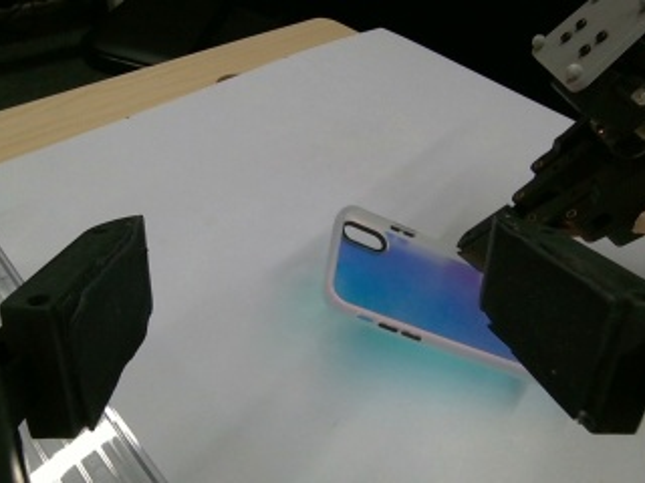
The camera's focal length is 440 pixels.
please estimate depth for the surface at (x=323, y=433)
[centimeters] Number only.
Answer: 22.9
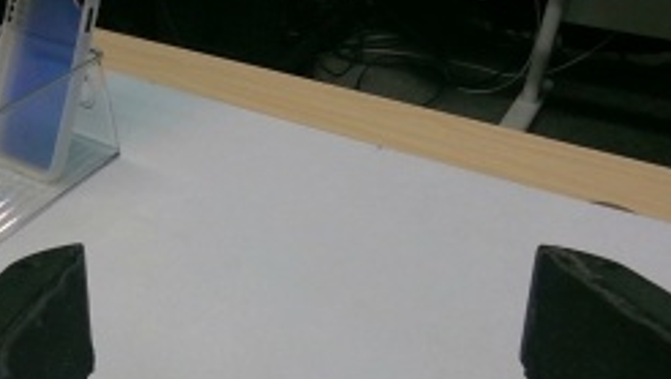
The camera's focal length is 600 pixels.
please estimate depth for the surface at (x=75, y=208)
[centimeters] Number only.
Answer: 34.7
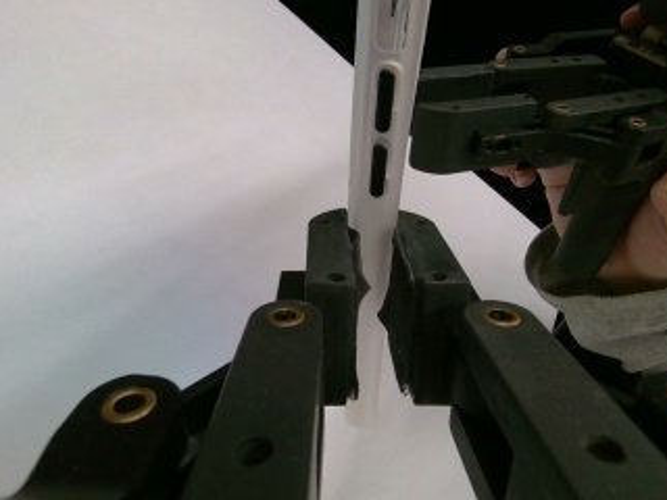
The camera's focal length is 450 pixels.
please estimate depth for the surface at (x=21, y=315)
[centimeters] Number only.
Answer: 19.7
